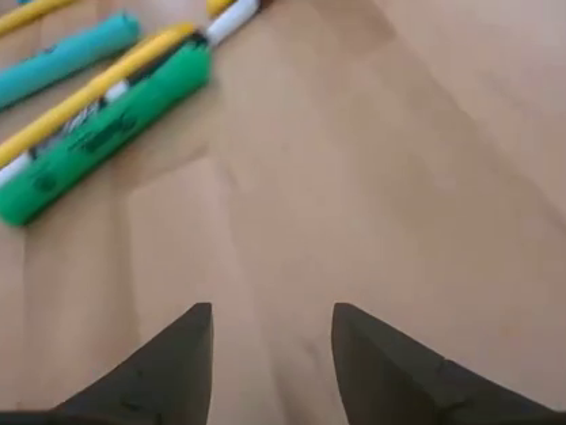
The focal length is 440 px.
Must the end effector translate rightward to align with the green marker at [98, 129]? No
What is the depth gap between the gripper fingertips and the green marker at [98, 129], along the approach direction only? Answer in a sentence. The forward offset of the green marker at [98, 129] from the gripper's fingertips along the gripper's pointing direction is 11.0 centimetres.
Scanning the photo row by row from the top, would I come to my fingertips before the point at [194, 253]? No.
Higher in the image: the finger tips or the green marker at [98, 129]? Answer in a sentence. The green marker at [98, 129] is higher in the image.
